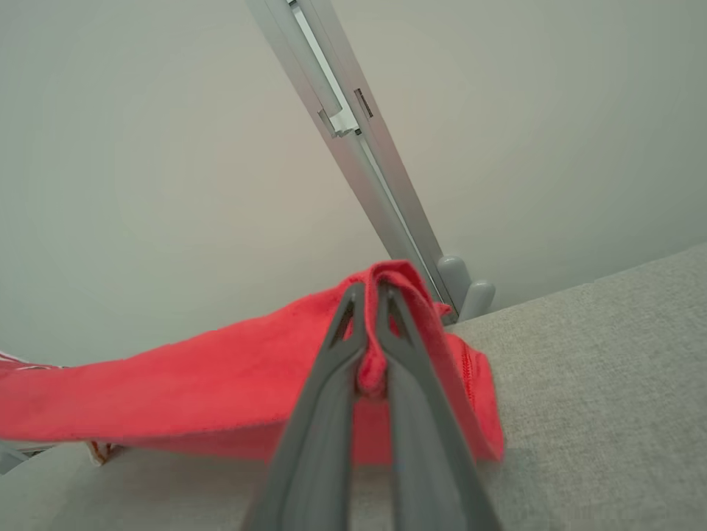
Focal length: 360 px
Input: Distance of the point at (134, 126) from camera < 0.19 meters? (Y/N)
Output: N
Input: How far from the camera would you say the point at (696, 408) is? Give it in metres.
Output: approx. 0.132 meters
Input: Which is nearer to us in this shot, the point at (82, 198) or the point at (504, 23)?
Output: the point at (504, 23)
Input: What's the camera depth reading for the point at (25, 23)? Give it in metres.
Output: approx. 0.332 meters
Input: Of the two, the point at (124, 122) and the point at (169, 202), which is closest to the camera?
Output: the point at (124, 122)
